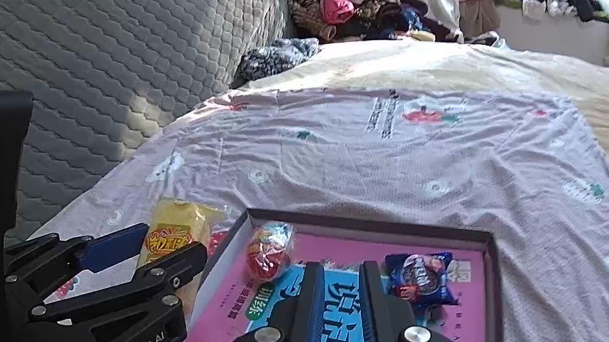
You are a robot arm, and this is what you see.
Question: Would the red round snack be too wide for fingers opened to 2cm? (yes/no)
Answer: yes

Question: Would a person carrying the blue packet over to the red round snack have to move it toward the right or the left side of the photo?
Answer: left

